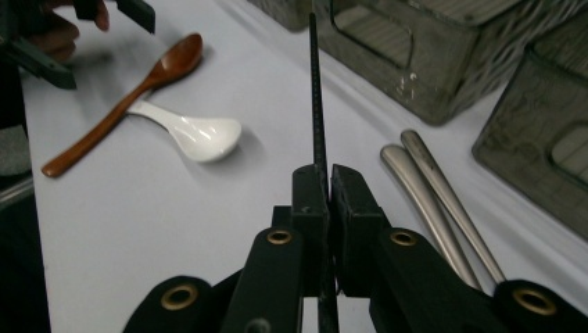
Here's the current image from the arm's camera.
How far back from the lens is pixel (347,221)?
Close to 2.9 in.
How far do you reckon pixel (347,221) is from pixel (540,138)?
5.4 in
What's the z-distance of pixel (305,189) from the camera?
About 3.3 in.
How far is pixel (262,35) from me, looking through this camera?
Close to 12.5 in.
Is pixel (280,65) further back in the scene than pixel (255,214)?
yes
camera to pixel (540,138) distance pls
Depth: 5.9 in.
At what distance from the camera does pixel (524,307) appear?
Roughly 2.0 in.
